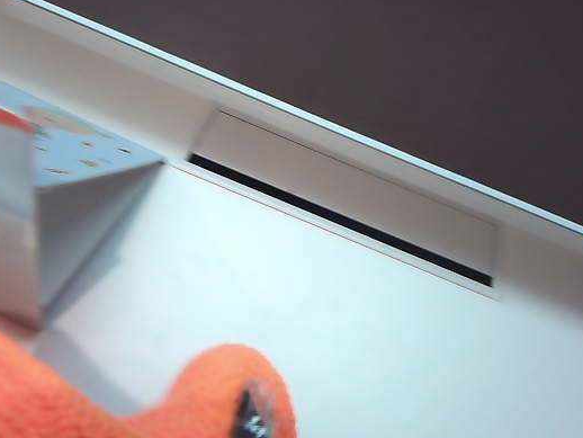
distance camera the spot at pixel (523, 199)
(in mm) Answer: approx. 644 mm
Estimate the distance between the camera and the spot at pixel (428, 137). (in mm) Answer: approx. 607 mm
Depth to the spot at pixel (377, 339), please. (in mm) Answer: approx. 506 mm
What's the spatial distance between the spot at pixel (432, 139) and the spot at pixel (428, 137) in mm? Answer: approx. 5 mm
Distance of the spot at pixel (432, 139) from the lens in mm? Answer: approx. 606 mm
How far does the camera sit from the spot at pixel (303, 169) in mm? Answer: approx. 602 mm
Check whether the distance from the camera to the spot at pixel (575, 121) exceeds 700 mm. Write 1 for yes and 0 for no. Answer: 0
